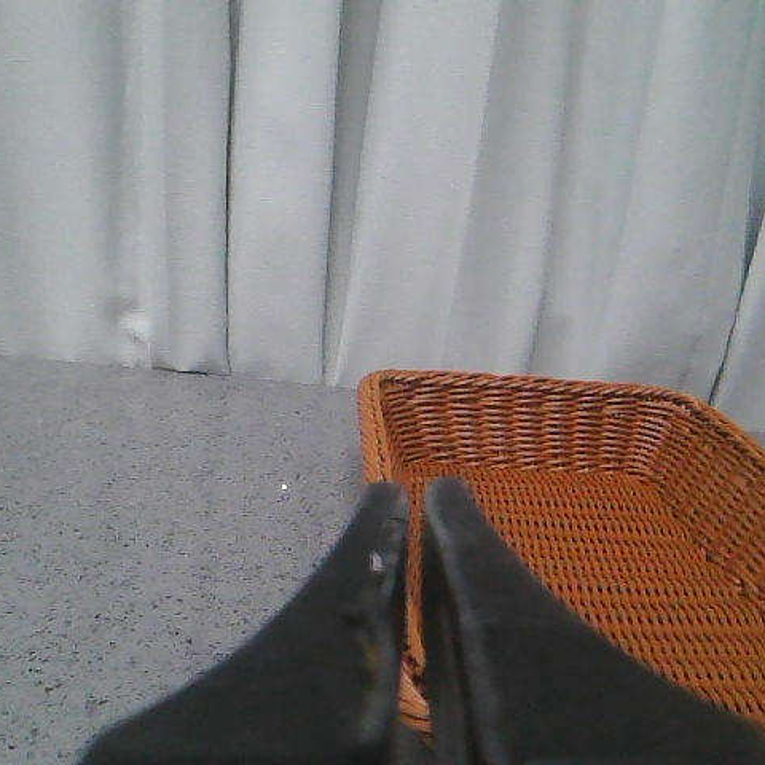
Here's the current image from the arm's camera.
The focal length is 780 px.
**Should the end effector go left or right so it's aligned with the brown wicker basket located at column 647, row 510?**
Right

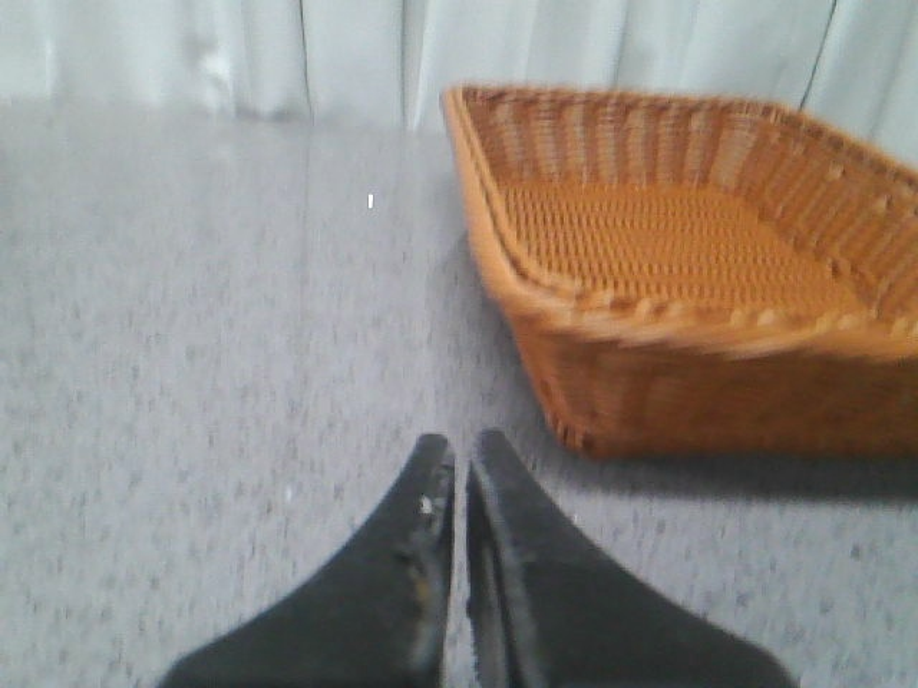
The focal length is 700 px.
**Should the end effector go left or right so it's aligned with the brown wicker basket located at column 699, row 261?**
Right

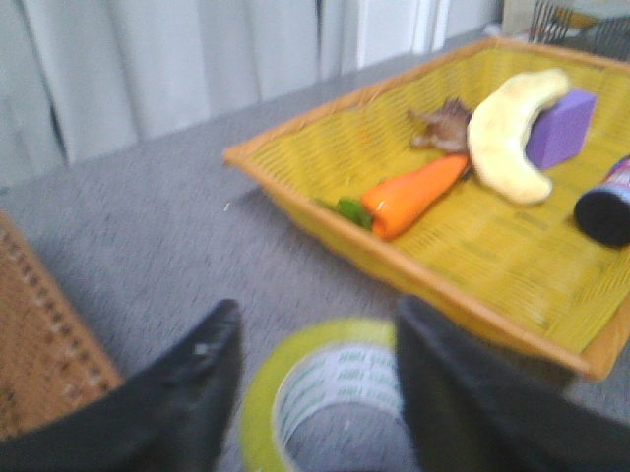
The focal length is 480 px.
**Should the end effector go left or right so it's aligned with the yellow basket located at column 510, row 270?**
Right

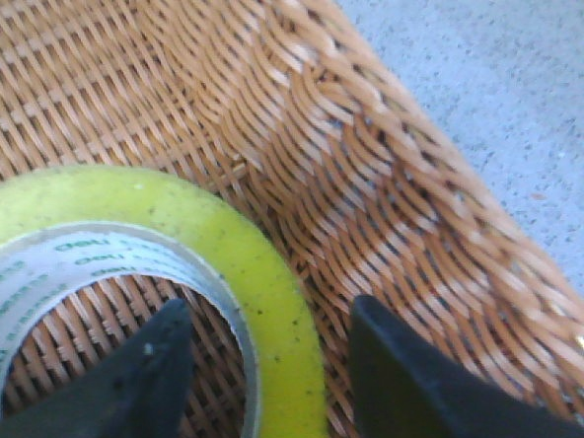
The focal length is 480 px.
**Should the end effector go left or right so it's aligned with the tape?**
Left

